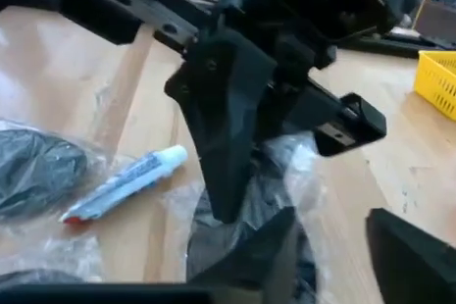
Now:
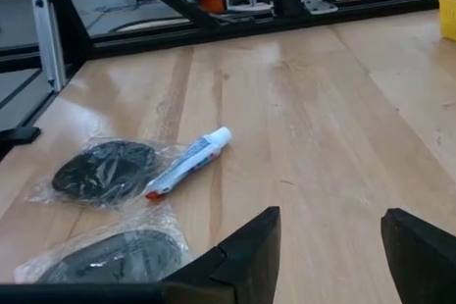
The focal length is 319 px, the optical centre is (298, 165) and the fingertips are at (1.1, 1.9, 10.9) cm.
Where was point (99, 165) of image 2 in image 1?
[3, 162]
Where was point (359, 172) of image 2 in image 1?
[323, 227]
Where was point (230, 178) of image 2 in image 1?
[178, 212]
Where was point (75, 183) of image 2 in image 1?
out of view
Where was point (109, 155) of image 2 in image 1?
[21, 151]
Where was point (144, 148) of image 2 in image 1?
[73, 151]
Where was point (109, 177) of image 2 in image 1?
[14, 184]
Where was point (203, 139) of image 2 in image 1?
[153, 158]
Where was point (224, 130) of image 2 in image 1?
[179, 150]
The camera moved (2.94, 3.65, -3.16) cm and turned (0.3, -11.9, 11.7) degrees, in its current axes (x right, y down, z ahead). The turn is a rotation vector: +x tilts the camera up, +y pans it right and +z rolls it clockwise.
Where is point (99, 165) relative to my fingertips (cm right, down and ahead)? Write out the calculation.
Same point in image 1: (3, 162)
Lens distortion: small
Without the rotation = (3, 162) rotated by (-0.3, 11.9, -11.7) degrees = (112, 209)
Shift in y = 209 - 165 = 44 px
Pixels from centre = 209 - 165 = 44 px
Depth = (focal length * move down - pixels from centre * move ahead) / shift = (319 * 3.65 - 44 * (-3.16)) / 44 = (1164.35 - (-139.04)) / 44 = 1303.39 / 44 = 29.6 cm
Right of the camera ≈ -18.7 cm
Down from the camera ≈ 0.0 cm
Offset = (right, down, depth) - fingertips = (-18.7, 0.0, 29.6) - (1.1, 1.9, 10.9) = (-19.8, -1.9, 18.7) cm
Between the fingers? no
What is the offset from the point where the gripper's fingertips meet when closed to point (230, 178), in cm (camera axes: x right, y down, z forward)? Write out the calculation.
Same point in image 1: (178, 212)
Lens distortion: small
Without the rotation = (178, 212) rotated by (-0.3, 11.9, -11.7) degrees = (260, 227)
Shift in y = 227 - 178 = 49 px
Pixels from centre = 227 - 165 = 62 px
Depth = (focal length * move down - pixels from centre * move ahead) / shift = (319 * 3.65 - 62 * (-3.16)) / 49 = (1164.35 - (-195.92)) / 49 = 1360.27 / 49 = 27.8 cm
Right of the camera = (x - centre x) * depth / focal length = (230 - 298) * 27.8 / 319 = -5.9 cm
Down from the camera = (y - centre y) * depth / focal length = (178 - 165) * 27.8 / 319 = 1.1 cm
Offset = (right, down, depth) - fingertips = (-5.9, 1.1, 27.8) - (1.1, 1.9, 10.9) = (-7.0, -0.8, 16.9) cm
Between the fingers? no
